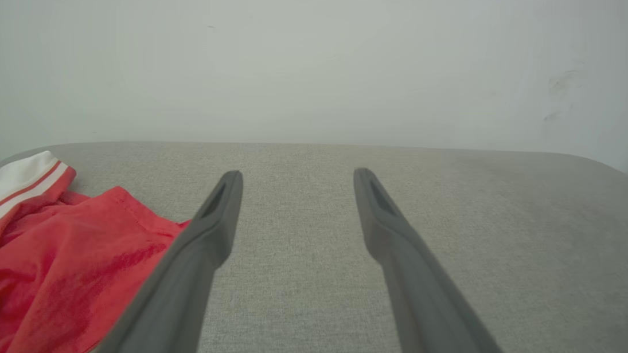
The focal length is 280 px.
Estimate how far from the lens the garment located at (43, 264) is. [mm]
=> 190
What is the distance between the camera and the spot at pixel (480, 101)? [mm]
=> 670
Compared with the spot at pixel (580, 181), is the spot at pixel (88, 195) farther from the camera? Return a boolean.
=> False
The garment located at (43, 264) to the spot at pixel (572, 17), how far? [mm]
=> 967
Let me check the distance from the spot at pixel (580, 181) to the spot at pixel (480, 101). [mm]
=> 297
